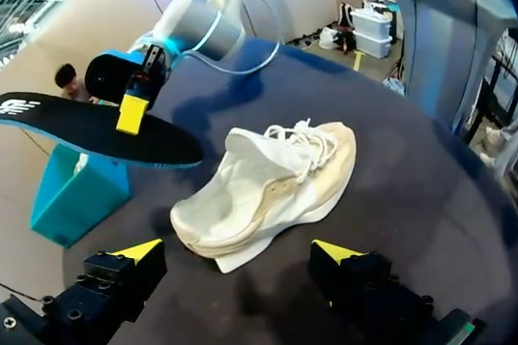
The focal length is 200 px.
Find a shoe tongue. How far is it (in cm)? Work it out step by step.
Position in the image: (244, 147)
Edge pixels: (227, 136), (306, 164)
Span in pixels = sqrt((306 - 227)**2 + (164 - 136)**2) = 84 px
True span ~ 9.1 cm
Depth = focal length * true span / span in pixels = 200 * 9.1 / 84 = 21.7 cm
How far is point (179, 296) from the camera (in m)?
0.261
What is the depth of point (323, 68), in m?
0.478
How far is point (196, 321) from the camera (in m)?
0.230
